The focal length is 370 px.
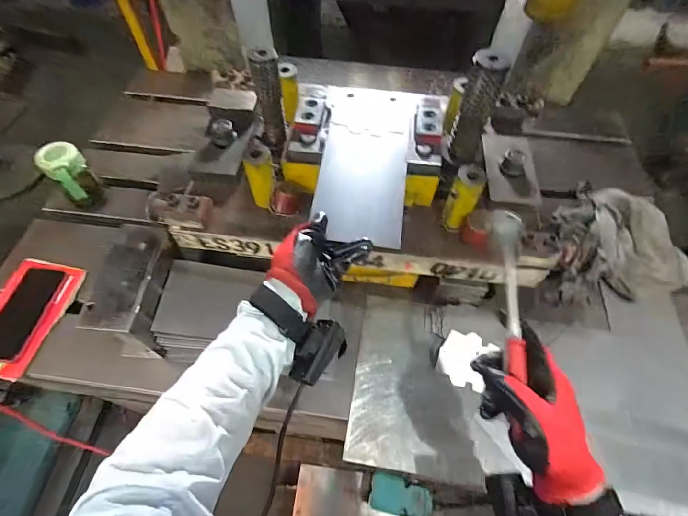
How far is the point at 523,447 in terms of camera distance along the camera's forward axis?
33.5 centimetres

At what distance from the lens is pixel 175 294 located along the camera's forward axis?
1.927 ft

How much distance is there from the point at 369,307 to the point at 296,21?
1809 mm

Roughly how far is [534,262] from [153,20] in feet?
4.07

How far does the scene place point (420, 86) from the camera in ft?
4.33

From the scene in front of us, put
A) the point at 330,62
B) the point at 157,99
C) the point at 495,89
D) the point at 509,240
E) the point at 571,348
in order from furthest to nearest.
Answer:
the point at 330,62
the point at 157,99
the point at 571,348
the point at 495,89
the point at 509,240

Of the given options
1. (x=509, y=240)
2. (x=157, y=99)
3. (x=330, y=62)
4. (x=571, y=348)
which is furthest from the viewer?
(x=330, y=62)

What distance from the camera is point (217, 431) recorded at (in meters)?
0.30

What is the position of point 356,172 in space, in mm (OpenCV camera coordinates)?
(18, -121, 521)

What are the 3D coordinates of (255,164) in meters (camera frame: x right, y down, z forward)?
(-0.126, -0.133, 0.522)

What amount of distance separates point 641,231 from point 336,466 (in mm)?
1034

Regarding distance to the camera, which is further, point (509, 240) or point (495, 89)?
point (495, 89)

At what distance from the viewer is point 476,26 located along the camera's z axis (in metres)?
1.45

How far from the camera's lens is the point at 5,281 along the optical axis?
0.67 meters

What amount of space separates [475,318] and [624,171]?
2.084ft

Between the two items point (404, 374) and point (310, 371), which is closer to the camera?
point (310, 371)

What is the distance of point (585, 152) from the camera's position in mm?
966

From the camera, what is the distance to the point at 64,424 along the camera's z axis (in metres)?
1.28

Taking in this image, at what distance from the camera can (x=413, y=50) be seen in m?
1.63

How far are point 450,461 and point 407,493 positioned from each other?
0.72 meters

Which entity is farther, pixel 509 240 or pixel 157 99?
pixel 157 99

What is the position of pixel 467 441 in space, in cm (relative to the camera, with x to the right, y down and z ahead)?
(18.2, 27.0, 54.0)

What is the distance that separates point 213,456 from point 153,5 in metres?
1.26
